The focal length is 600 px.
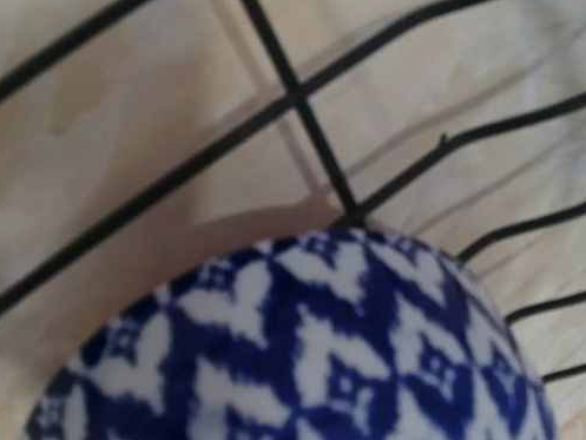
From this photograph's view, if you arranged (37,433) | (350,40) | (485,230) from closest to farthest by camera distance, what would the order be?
(37,433)
(350,40)
(485,230)

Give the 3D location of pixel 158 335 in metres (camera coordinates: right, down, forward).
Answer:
(-0.020, 0.017, 0.088)

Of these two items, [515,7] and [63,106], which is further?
[515,7]

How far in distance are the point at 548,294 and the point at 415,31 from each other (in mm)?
102

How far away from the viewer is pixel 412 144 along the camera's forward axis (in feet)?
0.443

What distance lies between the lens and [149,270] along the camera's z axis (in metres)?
0.120

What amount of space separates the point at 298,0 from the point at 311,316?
6.0cm

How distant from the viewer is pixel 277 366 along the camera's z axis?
82mm

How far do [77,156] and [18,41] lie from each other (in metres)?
0.023

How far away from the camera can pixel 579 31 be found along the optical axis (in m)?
0.142

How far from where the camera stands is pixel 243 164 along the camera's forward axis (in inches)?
4.69

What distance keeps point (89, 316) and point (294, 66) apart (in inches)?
2.57

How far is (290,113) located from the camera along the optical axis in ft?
0.389

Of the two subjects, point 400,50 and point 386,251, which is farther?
point 400,50

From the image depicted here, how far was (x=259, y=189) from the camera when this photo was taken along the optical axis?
0.123m

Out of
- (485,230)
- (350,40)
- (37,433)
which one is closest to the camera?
(37,433)

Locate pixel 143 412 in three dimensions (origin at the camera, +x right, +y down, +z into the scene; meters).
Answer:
(-0.021, 0.027, 0.082)

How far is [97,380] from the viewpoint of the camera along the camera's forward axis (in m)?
0.088

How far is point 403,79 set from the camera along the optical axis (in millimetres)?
127

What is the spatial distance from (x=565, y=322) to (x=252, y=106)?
0.454 feet

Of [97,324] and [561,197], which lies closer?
[97,324]

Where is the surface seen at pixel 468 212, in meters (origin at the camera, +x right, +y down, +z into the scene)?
(0.045, -0.002, 0.152)

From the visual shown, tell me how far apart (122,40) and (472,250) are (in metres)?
0.083
